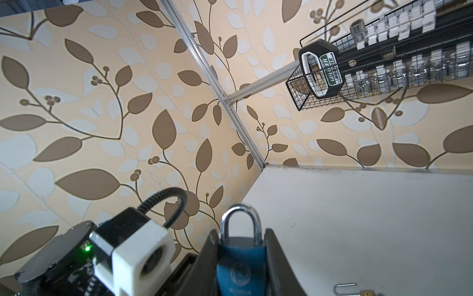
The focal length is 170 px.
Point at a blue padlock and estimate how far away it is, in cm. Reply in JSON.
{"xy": [242, 252], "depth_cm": 7.6}
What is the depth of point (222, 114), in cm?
89.0
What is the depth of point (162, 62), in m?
0.71
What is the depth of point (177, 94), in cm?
74.3
